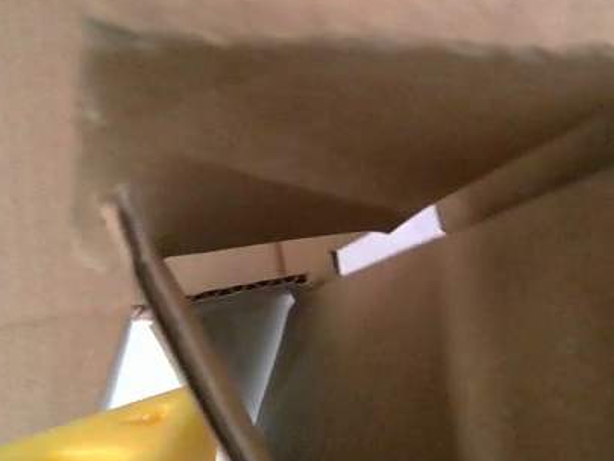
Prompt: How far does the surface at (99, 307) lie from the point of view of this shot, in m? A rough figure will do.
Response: About 0.19 metres from the camera.

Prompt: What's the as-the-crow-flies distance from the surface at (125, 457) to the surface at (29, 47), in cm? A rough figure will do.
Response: The distance is about 17 centimetres.

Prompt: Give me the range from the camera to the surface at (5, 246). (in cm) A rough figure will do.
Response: Estimated at 19 centimetres.

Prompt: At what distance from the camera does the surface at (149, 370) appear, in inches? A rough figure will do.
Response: It's 7 inches away.

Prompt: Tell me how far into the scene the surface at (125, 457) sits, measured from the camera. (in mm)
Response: About 72 millimetres.

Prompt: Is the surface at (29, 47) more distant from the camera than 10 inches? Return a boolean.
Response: false

